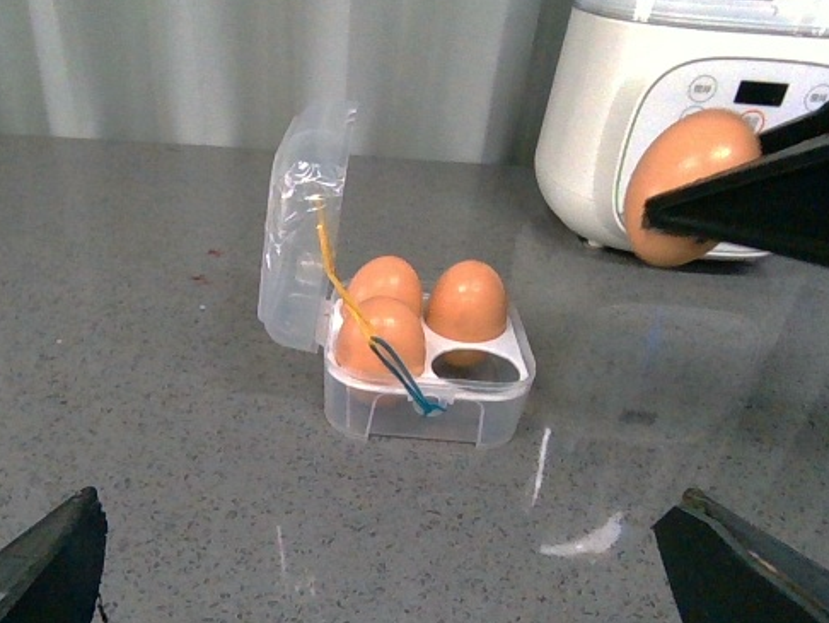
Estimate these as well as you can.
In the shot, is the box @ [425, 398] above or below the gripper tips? above
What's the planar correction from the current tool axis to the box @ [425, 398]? right by 38 mm; down by 92 mm
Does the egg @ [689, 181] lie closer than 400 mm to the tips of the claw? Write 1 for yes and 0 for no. 1
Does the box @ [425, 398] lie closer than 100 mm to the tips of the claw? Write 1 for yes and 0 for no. 0
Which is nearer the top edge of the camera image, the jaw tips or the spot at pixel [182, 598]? the jaw tips
